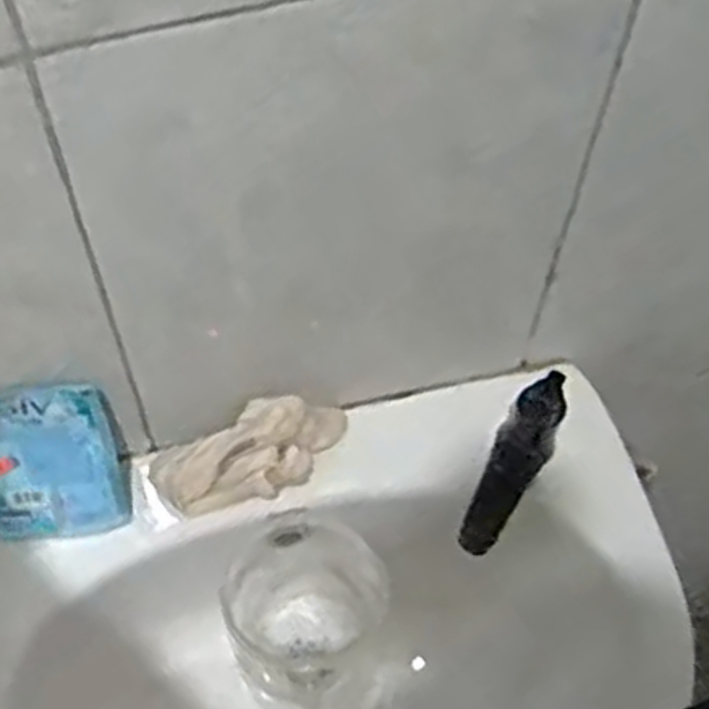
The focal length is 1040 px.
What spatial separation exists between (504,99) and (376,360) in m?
0.212

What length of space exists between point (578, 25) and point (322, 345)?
24.1cm

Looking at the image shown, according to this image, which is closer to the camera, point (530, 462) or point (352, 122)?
point (352, 122)

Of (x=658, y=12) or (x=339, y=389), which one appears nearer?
(x=658, y=12)

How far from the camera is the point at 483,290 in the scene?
620 mm

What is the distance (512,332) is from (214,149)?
269 mm

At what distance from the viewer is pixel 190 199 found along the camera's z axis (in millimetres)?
475

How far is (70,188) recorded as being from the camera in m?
0.454

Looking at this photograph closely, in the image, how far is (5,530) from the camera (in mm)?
625

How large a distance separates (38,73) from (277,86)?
0.097 m

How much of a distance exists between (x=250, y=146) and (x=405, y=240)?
124 millimetres

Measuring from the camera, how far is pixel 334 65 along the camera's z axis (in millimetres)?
436

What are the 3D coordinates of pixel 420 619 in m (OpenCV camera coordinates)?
(0.044, 0.179, 0.696)

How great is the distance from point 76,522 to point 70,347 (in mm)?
136

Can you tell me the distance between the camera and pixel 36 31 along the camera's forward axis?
1.253 ft

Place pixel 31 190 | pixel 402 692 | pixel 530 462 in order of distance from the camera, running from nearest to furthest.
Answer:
pixel 31 190 < pixel 530 462 < pixel 402 692

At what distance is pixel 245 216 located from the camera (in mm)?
496

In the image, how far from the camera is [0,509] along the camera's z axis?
2.031 ft

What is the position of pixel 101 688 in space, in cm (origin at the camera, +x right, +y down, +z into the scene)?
(-15.9, 21.1, 62.8)

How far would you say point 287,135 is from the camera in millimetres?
462

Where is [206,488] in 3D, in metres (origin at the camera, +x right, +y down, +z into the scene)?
(-0.090, 0.081, 0.624)

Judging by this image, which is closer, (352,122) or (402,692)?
(352,122)

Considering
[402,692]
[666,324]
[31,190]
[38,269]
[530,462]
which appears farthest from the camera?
[666,324]
